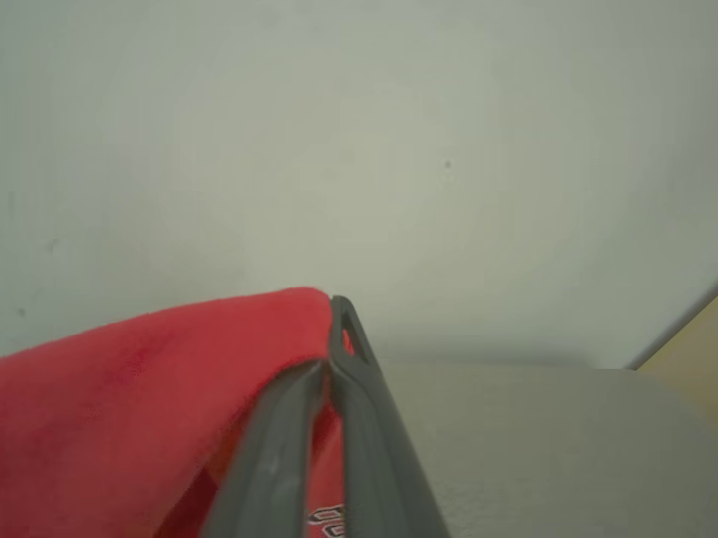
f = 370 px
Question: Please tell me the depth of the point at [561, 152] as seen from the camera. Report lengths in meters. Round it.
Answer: 0.44 meters

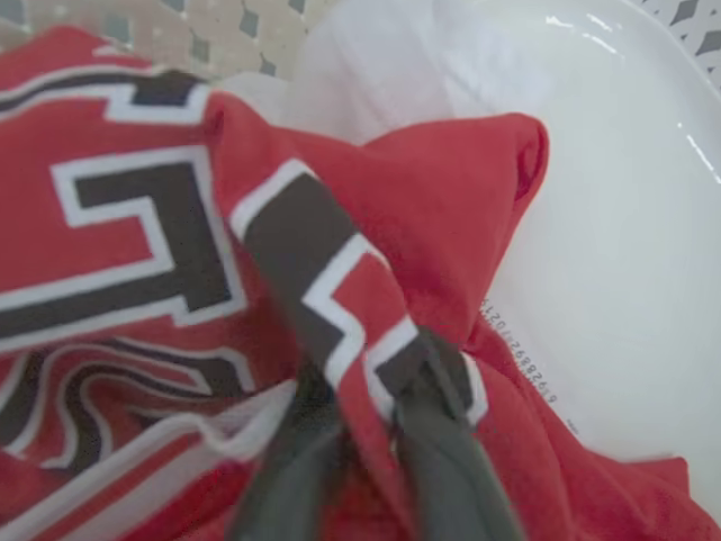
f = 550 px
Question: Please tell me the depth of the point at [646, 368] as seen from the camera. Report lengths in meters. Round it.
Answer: 0.16 meters

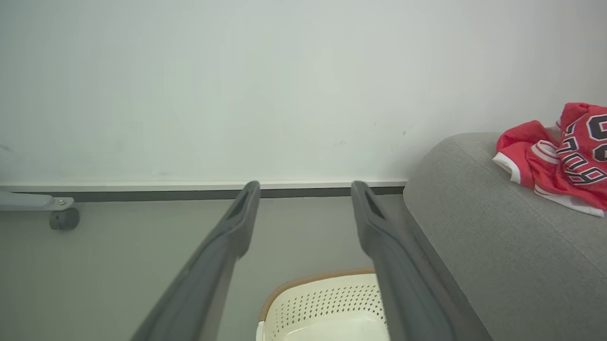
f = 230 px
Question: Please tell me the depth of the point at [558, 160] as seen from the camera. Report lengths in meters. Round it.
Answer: 0.38 meters

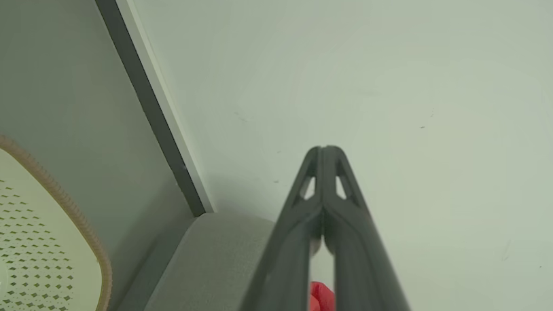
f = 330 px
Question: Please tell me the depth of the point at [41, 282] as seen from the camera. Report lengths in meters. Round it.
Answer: 0.46 meters

